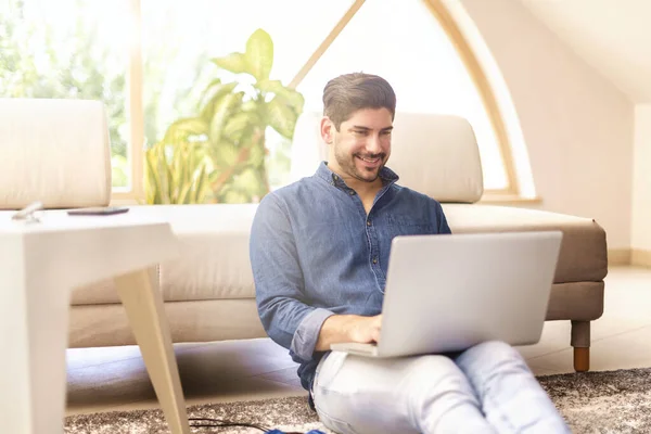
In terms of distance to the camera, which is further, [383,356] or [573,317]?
[573,317]

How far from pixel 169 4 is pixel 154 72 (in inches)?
16.8

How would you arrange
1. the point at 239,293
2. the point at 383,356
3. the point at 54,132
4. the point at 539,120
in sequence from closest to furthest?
the point at 383,356 → the point at 239,293 → the point at 54,132 → the point at 539,120

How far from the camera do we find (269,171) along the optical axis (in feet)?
16.9

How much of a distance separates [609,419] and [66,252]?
1527 mm

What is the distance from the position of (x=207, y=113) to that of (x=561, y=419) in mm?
3689

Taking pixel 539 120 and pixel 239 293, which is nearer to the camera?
pixel 239 293

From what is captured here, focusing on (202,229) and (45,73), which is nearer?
(202,229)

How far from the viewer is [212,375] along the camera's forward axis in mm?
2551

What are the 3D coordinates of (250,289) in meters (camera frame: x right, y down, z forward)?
(-0.22, 0.21, 2.31)

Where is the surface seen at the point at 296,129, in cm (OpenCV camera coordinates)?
(-11, -34, 312)

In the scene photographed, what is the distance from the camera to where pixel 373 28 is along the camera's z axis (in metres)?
5.46

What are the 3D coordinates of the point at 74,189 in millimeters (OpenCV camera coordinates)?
(-909, -100, 2896)

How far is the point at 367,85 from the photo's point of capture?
1770 millimetres

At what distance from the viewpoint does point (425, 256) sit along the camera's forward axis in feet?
4.28

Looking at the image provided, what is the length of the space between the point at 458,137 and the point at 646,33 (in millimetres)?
2320

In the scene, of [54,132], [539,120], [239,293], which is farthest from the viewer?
[539,120]

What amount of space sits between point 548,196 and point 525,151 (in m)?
0.36

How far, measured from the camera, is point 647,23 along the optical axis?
489cm

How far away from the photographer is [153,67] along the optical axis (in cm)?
491

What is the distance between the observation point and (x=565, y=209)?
18.6 feet

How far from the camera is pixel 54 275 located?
0.97m

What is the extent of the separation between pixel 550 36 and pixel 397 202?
13.6 feet
